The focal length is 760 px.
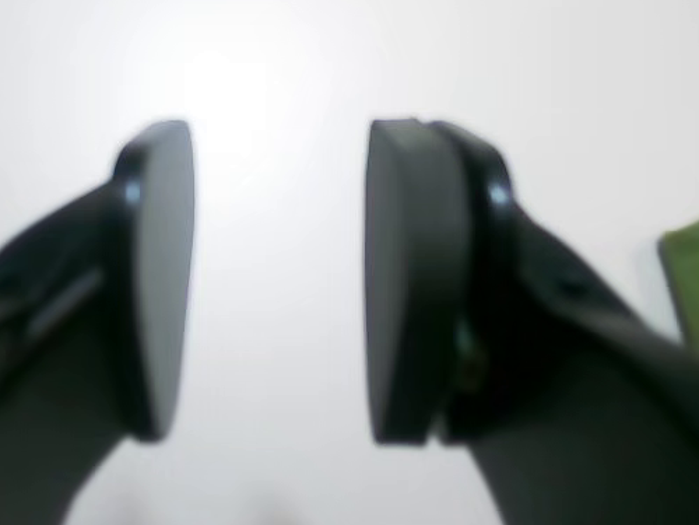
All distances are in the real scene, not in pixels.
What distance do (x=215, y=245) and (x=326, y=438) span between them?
6.0cm

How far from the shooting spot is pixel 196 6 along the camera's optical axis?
232mm

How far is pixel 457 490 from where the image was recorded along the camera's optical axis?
202 mm

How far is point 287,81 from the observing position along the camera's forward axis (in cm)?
23.0

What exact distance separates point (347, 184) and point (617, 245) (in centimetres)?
8.2

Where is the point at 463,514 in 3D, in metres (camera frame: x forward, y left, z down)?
(0.200, -0.028, 0.063)

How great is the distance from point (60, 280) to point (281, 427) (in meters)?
0.127

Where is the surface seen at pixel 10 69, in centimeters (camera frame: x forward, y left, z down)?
(21.5, 10.1, -5.7)

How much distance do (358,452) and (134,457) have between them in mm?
57

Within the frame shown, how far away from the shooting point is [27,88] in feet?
0.702

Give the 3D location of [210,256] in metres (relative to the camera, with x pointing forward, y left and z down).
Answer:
(0.208, 0.039, -0.002)

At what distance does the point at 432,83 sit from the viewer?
9.41 inches

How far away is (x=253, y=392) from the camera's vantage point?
0.199m

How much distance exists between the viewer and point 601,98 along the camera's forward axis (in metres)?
0.248

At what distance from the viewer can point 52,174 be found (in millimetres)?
208

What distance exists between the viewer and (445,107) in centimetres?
23.6

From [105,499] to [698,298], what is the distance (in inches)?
6.66

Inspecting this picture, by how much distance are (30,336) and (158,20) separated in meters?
0.180
